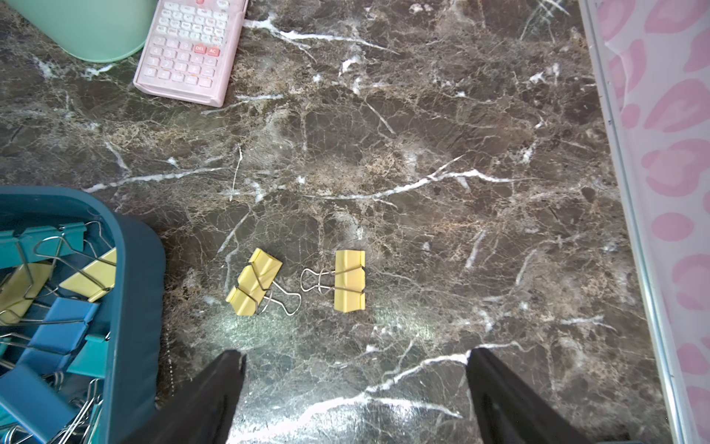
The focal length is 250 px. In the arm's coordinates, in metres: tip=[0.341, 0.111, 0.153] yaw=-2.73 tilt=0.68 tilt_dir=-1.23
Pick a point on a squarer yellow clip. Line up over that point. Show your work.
Squarer yellow clip: pixel (350, 280)
Where the gripper would land: (344, 315)
Offset right in the image: about 0.004 m
Offset up in the image: about 0.030 m
Image right, in the arm's axes = (cos(yaw), sin(yaw)) = (cos(-2.73), sin(-2.73)) = (-0.916, -0.400)
Image up, in the arm's axes = (-sin(yaw), cos(yaw)) = (0.400, -0.916)
Move = offset right * image right + offset up * image up = 0.004 * (-0.916, -0.400) + 0.030 * (0.400, -0.916) = (0.008, -0.029) m
New position = tip + move = (0.341, 0.111) + (0.008, -0.029) = (0.349, 0.082) m
Distance to move = sqrt(0.008^2 + (-0.029)^2) = 0.030 m
Lined up before moving (within 0.02 m)? 0.030 >= 0.02, so no
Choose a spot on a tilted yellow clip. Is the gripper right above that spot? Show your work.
Tilted yellow clip: pixel (254, 282)
Where the gripper would land: (344, 315)
Offset right in the image: about -0.078 m
Offset up in the image: about 0.027 m
Image right, in the arm's axes = (cos(yaw), sin(yaw)) = (cos(-2.73), sin(-2.73)) = (-0.916, -0.400)
Image up, in the arm's axes = (-sin(yaw), cos(yaw)) = (0.400, -0.916)
Move = offset right * image right + offset up * image up = -0.078 * (-0.916, -0.400) + 0.027 * (0.400, -0.916) = (0.082, 0.006) m
New position = tip + move = (0.341, 0.111) + (0.082, 0.006) = (0.423, 0.117) m
Distance to move = sqrt(0.082^2 + 0.006^2) = 0.082 m
Lined up (within 0.02 m)? 0.082 >= 0.02, so no
